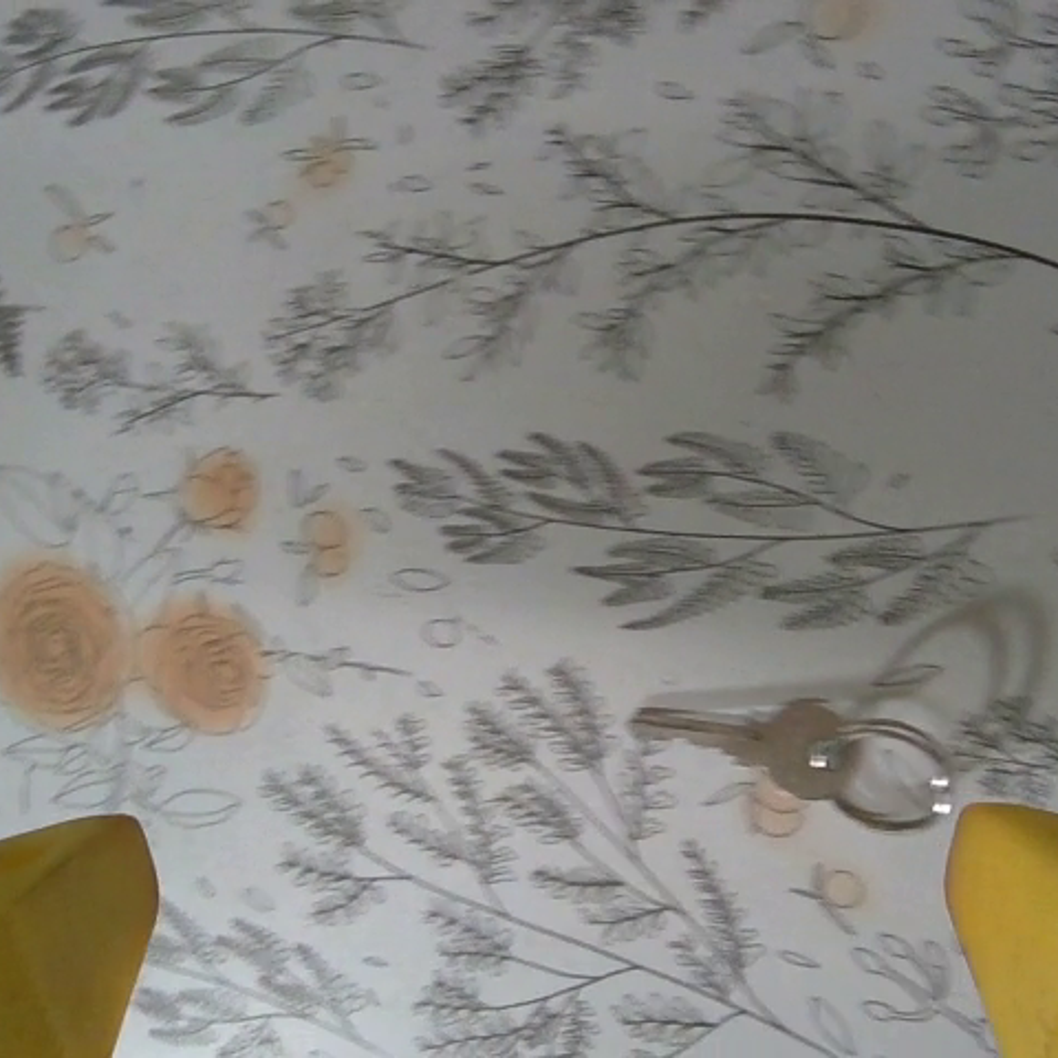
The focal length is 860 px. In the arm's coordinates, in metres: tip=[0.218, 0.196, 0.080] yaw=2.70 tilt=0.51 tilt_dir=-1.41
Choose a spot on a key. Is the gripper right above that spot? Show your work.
Key: pixel (796, 748)
Where the gripper would land: (658, 711)
Error right in the picture ≈ 0.025 m
Error up in the picture ≈ -0.006 m
Picture right, in the arm's axes = (cos(yaw), sin(yaw)) = (cos(2.70), sin(2.70)) = (-0.904, 0.427)
Picture up, in the arm's axes = (-sin(yaw), cos(yaw)) = (-0.427, -0.904)
Move = error right × picture right + error up × picture up = 0.025 × (-0.904, 0.427) + (-0.006) × (-0.427, -0.904) = (-0.020, 0.016) m
Target = tip + move = (0.218, 0.196) + (-0.020, 0.016) = (0.198, 0.212) m
Length of the move = √((-0.020)² + 0.016²) = 0.026 m
Lined up (within 0.02 m)? 0.026 ≥ 0.02, so no
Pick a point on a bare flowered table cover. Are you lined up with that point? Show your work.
Bare flowered table cover: pixel (355, 395)
Where the gripper would land: (658, 711)
Error right in the picture ≈ -0.059 m
Error up in the picture ≈ 0.061 m
Picture right, in the arm's axes = (cos(yaw), sin(yaw)) = (cos(2.70), sin(2.70)) = (-0.904, 0.427)
Picture up, in the arm's axes = (-sin(yaw), cos(yaw)) = (-0.427, -0.904)
Move = error right × picture right + error up × picture up = -0.059 × (-0.904, 0.427) + 0.061 × (-0.427, -0.904) = (0.027, -0.080) m
Target = tip + move = (0.218, 0.196) + (0.027, -0.080) = (0.245, 0.116) m
Length of the move = √(0.027² + (-0.080)²) = 0.084 m
Lined up (within 0.02 m)? 0.084 ≥ 0.02, so no
